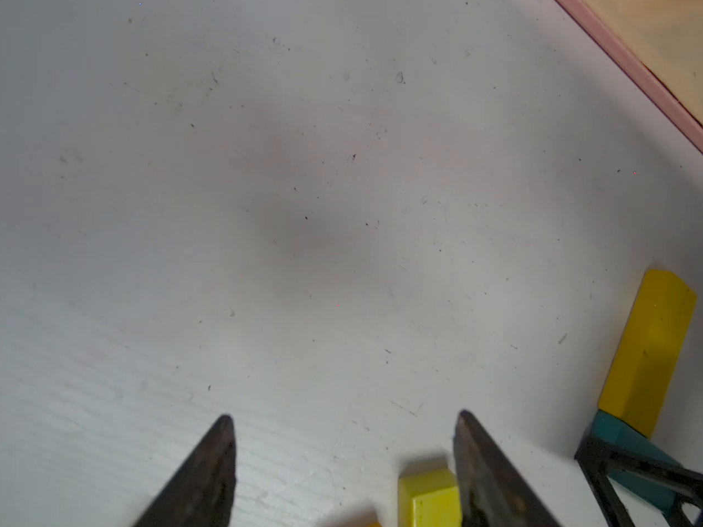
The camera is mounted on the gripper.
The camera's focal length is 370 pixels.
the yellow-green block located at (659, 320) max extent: 0.088 metres
